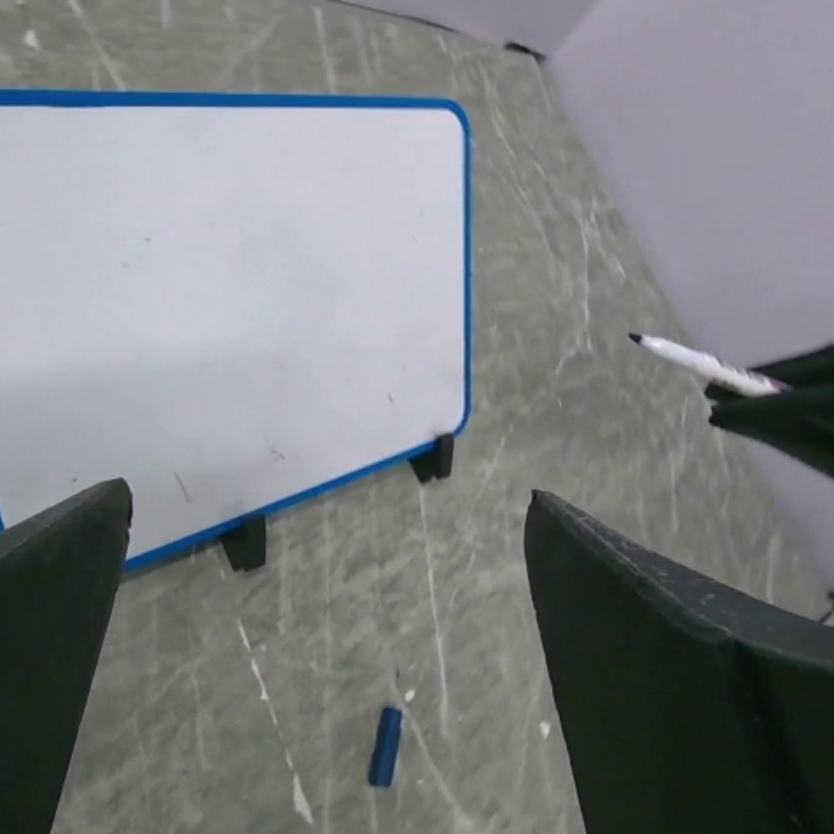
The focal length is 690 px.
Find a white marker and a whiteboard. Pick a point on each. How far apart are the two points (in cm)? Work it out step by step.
White marker: at (743, 382), depth: about 29.5 cm
Whiteboard: at (200, 298), depth: about 32.2 cm
Gap across the image: about 24.5 cm
Depth gap = 32.2 - 29.5 = 2.7 cm
Total distance = sqrt(gap across the image^2 + depth gap^2) = sqrt(24.5^2 + 2.7^2) = 24.6 cm
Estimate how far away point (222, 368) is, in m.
0.339
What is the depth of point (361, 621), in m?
0.405
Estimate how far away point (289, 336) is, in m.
0.360
